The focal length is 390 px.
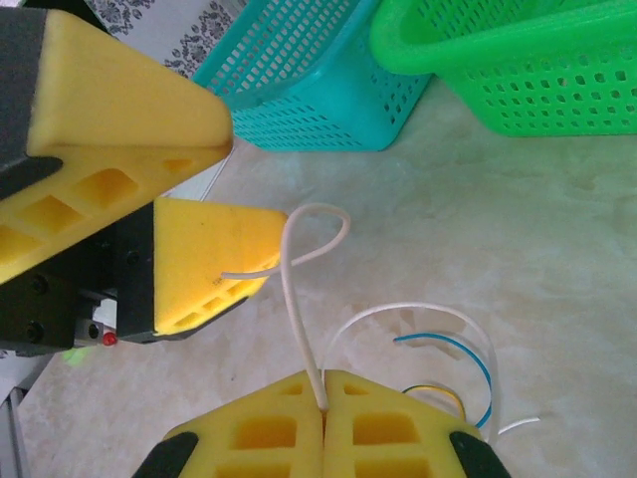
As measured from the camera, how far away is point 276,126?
1.122ft

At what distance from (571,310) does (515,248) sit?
0.143 feet

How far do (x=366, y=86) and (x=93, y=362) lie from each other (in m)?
0.425

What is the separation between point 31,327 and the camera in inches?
4.59

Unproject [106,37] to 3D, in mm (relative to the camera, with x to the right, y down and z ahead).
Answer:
(-42, -41, 77)

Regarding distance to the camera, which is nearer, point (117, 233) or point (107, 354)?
point (117, 233)

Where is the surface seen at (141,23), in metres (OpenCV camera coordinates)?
(-0.284, -0.353, 0.622)

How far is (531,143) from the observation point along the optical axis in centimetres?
23.5

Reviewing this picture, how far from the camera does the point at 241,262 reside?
0.148 m

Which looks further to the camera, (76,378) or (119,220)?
(76,378)

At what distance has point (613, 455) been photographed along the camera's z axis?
142 millimetres

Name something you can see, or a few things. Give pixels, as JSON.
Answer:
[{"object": "white cable", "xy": [294, 302]}, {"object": "blue cable", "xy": [469, 352]}]

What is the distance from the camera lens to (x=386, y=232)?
0.893 ft

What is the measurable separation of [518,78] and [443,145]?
10.0 centimetres

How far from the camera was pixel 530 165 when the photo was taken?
0.228 m

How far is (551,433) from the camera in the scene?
15.6 centimetres

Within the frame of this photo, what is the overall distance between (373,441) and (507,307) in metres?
0.148
